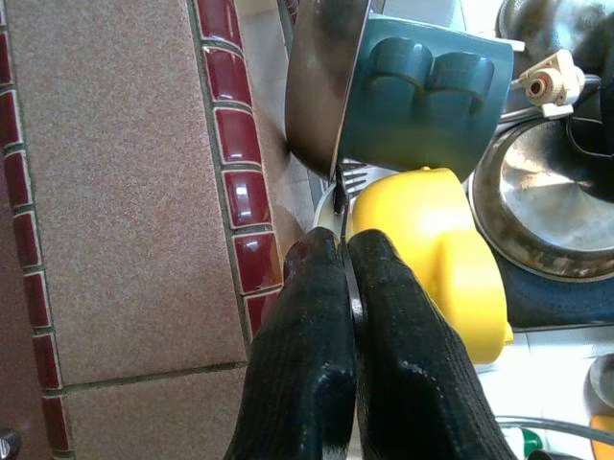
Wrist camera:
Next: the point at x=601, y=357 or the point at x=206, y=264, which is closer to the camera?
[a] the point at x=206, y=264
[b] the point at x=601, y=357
[a] the point at x=206, y=264
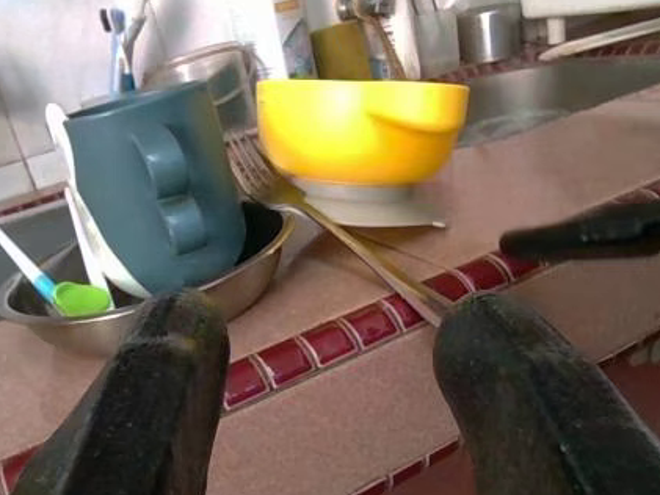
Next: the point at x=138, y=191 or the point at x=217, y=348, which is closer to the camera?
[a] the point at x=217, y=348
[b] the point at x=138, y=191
[a] the point at x=217, y=348
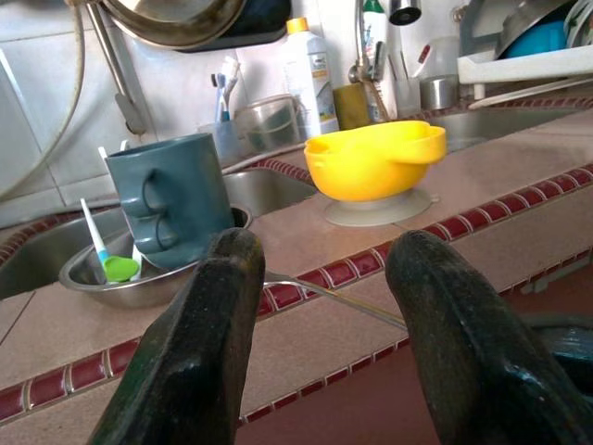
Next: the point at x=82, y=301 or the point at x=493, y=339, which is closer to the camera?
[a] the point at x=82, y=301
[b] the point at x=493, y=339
[b] the point at x=493, y=339
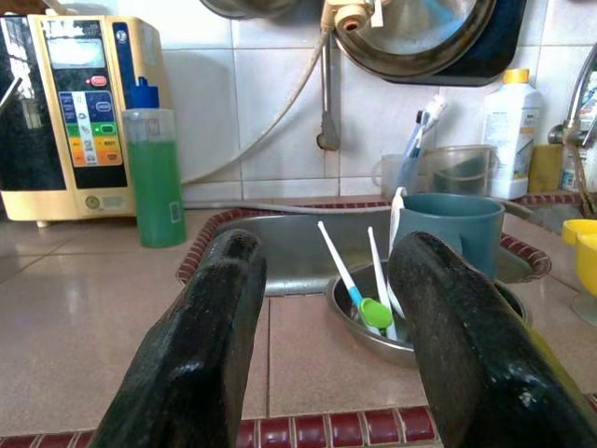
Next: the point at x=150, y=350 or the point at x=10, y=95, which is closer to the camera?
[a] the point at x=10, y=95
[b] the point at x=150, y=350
[b] the point at x=150, y=350
